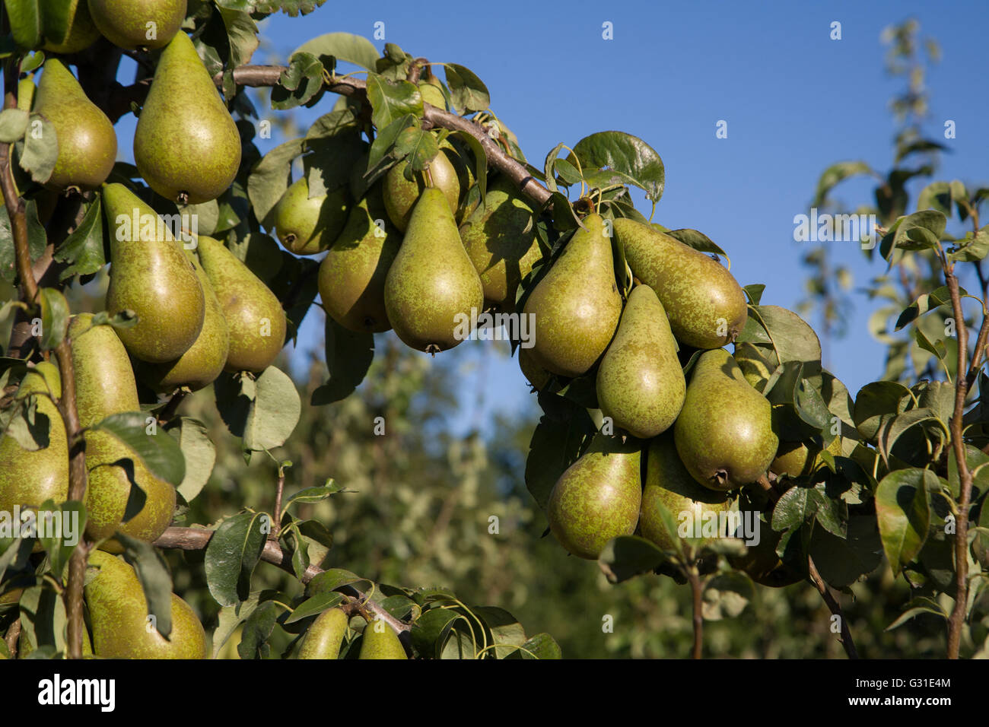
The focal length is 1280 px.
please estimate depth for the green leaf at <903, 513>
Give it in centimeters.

The camera is 71.5 cm from the green leaf at <903, 513>.

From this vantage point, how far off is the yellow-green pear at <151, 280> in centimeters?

The camera is 77.0 cm from the yellow-green pear at <151, 280>.

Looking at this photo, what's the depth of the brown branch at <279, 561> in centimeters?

Close to 87.7 cm.

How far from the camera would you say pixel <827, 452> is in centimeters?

Its depth is about 77.9 cm.

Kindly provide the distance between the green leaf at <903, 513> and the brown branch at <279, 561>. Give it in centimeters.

Estimated: 41.3 cm.

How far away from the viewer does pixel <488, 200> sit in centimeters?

86.9 cm from the camera.

